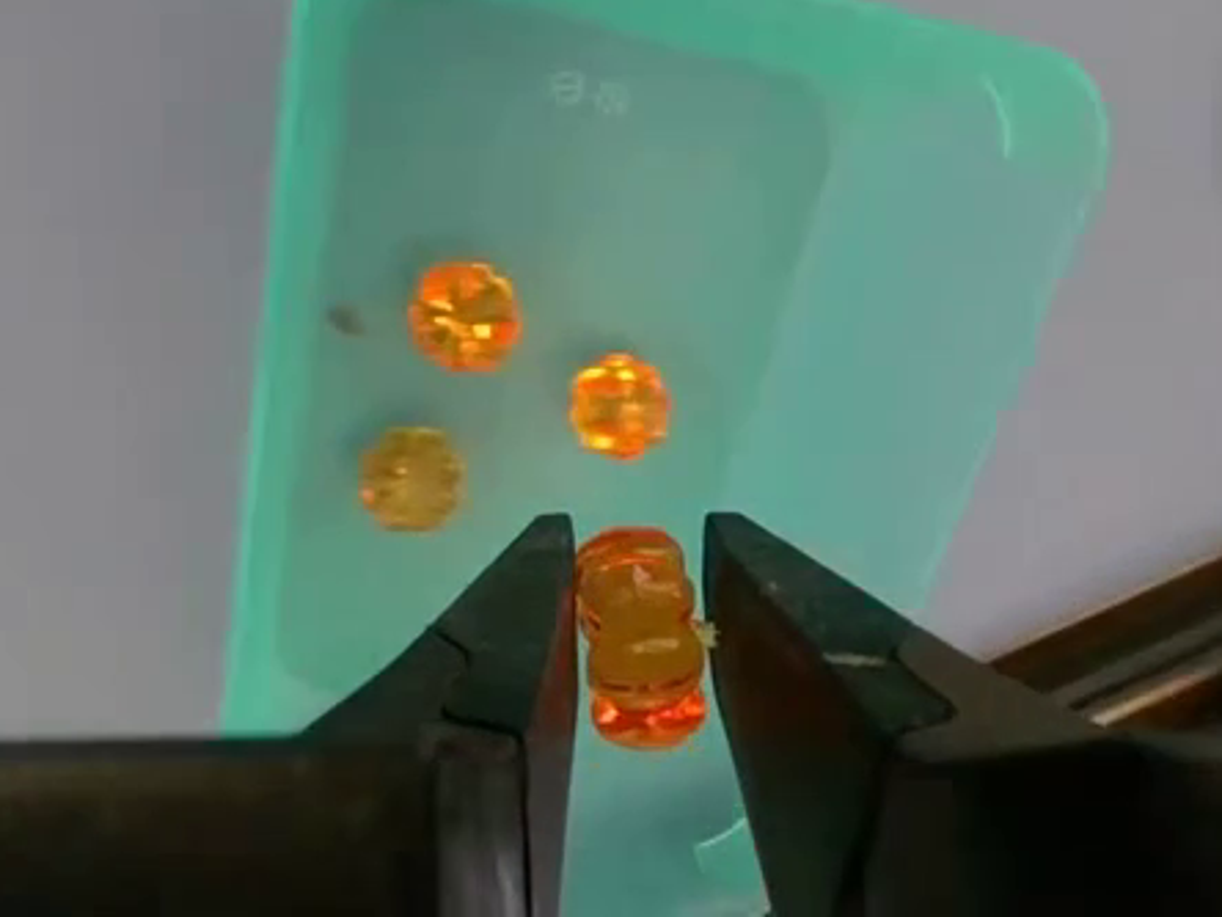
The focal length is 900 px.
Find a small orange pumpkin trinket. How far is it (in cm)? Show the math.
Location: (637, 634)
Opposite edges: (631, 528), (657, 747)
Apparent size = √((657 − 631)² + (747 − 528)²) = 221 px
True size ≈ 2.3 cm
Depth = focal length × true size ÷ apparent size = 900 × 2.3 ÷ 221 = 9.4 cm
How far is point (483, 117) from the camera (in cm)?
17.8
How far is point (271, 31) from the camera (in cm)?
16.4
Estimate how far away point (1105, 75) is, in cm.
20.8
